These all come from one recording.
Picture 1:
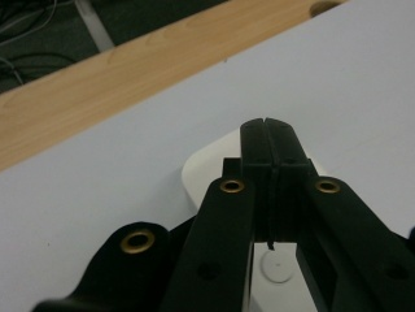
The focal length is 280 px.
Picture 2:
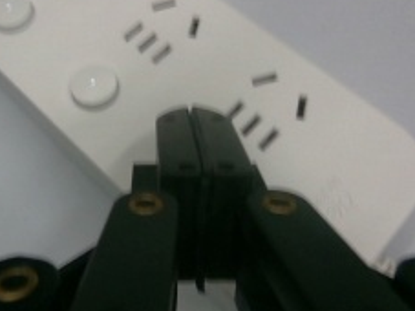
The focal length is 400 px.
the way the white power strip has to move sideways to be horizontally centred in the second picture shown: right.
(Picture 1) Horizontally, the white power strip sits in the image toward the right.
